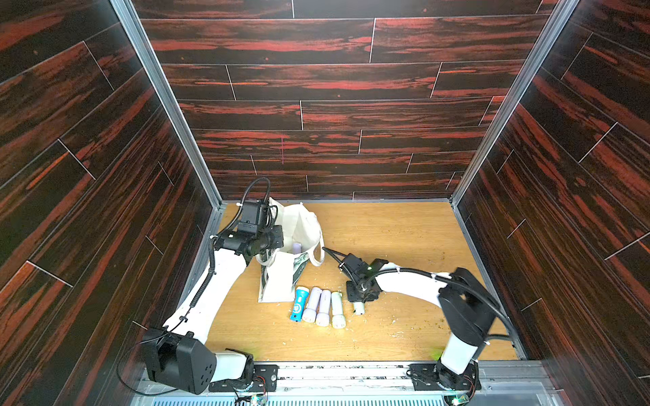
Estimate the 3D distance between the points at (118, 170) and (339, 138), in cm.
72.2
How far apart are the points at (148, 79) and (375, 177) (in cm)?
88.8
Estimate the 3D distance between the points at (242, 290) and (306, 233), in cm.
33.1
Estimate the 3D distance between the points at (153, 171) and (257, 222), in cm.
46.6
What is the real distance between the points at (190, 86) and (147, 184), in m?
0.361
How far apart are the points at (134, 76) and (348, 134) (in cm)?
69.3
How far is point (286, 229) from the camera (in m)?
1.002
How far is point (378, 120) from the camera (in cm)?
91.5
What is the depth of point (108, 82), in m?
0.639
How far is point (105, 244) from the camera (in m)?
0.625
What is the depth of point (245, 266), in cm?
55.0
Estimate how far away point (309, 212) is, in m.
0.868
